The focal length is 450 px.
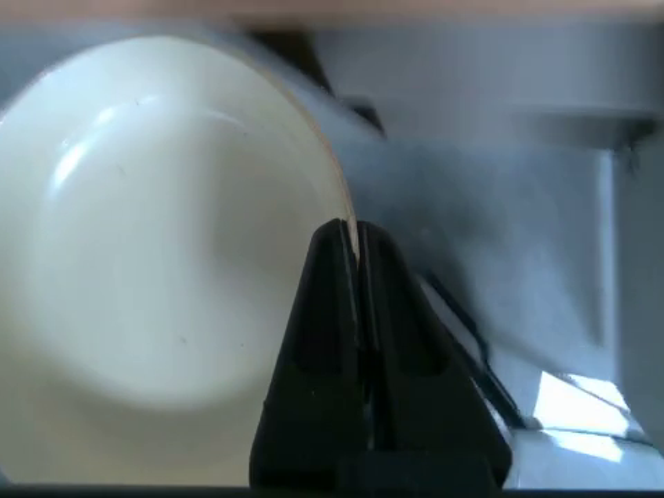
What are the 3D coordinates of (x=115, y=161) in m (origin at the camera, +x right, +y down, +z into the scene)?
(-0.086, -0.035, 0.177)

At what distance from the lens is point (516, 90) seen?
47.2 centimetres

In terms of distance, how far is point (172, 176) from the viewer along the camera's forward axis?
0.17 metres

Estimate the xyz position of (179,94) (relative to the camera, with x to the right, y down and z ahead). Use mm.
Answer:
(-57, -57, 166)

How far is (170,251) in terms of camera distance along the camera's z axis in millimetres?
176

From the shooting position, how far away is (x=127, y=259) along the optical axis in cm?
17.7

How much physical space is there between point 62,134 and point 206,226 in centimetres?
6.7

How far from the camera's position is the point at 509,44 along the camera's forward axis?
0.47 metres

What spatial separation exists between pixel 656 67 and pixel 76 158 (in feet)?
1.61

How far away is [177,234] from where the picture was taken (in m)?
0.17

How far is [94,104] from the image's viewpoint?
6.63 inches

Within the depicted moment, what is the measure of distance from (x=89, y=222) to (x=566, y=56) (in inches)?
18.35

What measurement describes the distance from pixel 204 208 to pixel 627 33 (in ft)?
1.51

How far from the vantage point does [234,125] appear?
16.6 cm

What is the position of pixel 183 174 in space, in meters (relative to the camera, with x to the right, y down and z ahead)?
(-0.058, -0.029, 0.173)

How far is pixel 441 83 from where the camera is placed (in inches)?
19.57
